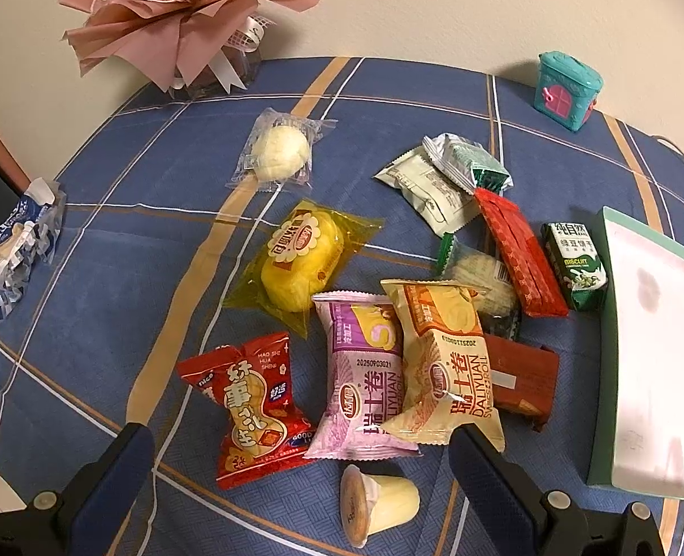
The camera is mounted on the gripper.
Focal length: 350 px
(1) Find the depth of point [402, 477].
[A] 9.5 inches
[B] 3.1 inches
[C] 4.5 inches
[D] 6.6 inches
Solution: D
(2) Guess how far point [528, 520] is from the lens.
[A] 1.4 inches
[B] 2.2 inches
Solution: B
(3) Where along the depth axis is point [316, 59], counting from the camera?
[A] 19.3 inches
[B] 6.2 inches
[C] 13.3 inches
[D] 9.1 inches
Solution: A
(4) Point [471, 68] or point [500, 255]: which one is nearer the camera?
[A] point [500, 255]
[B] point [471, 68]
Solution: A
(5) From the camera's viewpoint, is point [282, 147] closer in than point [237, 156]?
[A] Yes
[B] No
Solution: A
